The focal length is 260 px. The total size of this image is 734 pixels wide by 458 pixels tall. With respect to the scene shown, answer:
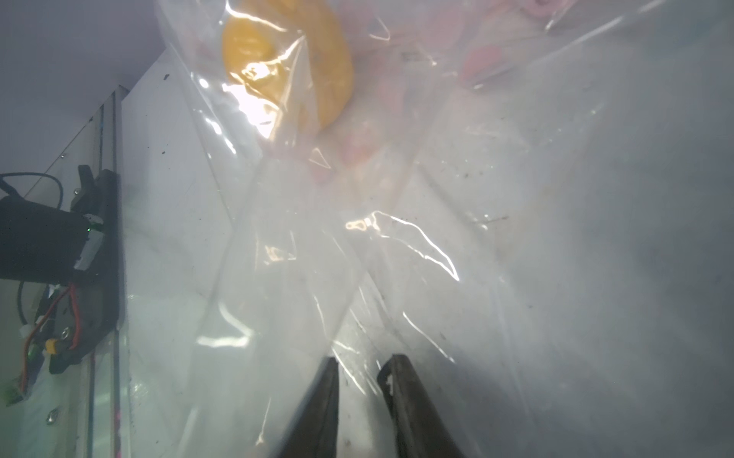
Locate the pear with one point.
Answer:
[293,66]

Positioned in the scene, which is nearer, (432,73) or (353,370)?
(353,370)

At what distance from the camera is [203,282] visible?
0.174 m

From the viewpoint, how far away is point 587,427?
0.256 ft

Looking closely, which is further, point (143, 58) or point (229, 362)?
point (143, 58)

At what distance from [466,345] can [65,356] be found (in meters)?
0.304

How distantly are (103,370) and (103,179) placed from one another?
203mm

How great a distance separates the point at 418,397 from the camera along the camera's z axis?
7.2cm

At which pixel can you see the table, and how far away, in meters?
(158,238), 0.217 meters

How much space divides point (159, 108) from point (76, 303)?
0.718 feet

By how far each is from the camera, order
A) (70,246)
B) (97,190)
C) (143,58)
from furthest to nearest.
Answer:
(143,58) > (97,190) > (70,246)

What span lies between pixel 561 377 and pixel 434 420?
0.050 m

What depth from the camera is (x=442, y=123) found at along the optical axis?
0.132 m

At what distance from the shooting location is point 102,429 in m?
0.174

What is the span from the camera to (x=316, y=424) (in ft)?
0.210

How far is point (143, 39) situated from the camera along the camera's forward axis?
0.407 metres

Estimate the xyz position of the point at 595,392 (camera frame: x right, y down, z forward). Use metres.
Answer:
(0.072, 0.049, 0.080)

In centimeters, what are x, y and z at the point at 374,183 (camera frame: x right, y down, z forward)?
(0.6, -2.0, 13.8)

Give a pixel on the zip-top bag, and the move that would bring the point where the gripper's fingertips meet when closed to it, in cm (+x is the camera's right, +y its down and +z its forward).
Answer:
[358, 238], offset (-0.3, -4.4, 3.7)

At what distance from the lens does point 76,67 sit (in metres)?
0.392
